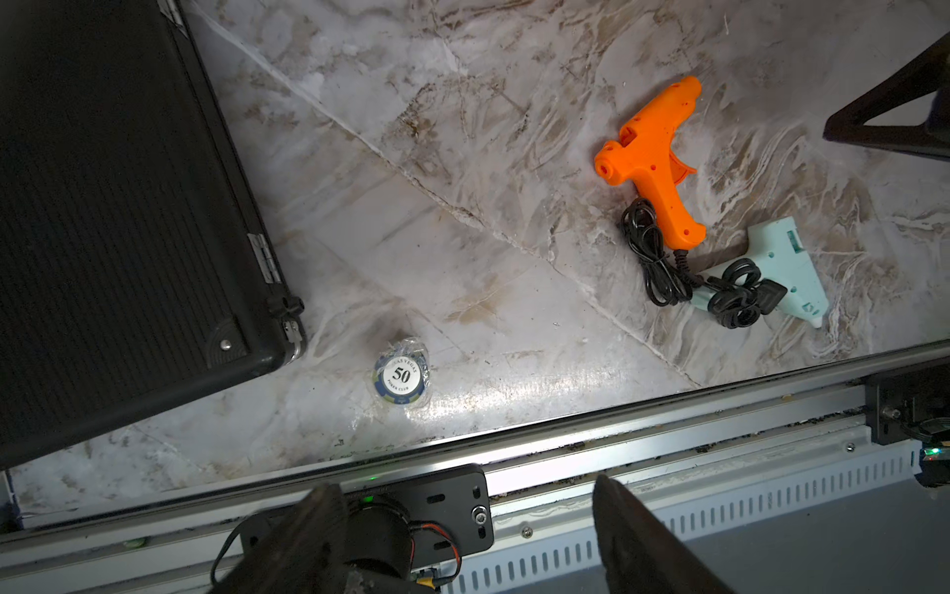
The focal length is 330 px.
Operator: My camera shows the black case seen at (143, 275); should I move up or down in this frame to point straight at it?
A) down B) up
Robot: B)
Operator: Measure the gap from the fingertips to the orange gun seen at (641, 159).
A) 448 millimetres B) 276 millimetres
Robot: B)
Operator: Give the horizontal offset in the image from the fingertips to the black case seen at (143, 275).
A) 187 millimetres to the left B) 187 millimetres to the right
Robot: A)
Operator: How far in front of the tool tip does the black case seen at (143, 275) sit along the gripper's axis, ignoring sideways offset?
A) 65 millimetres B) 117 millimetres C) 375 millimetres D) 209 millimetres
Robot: B)
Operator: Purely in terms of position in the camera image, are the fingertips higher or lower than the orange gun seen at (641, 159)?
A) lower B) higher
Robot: A)
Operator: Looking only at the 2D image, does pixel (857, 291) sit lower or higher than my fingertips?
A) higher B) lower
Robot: A)
